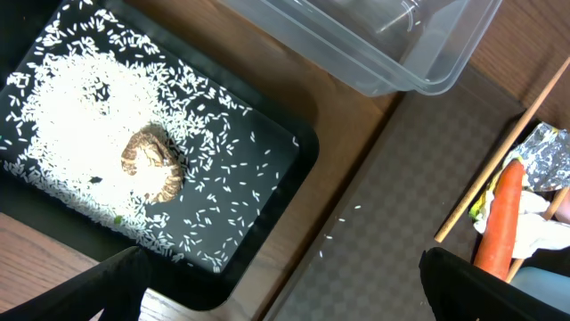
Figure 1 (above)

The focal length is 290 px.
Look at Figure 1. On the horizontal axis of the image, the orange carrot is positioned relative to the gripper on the right.
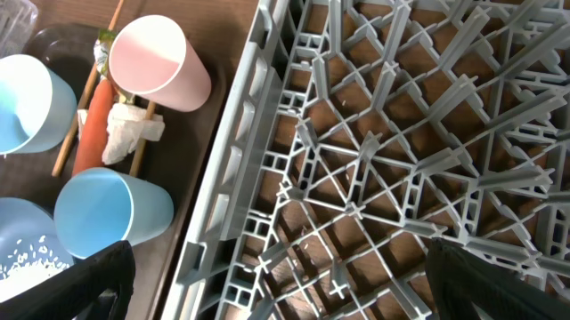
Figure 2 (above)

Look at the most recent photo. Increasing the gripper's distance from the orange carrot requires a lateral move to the right.
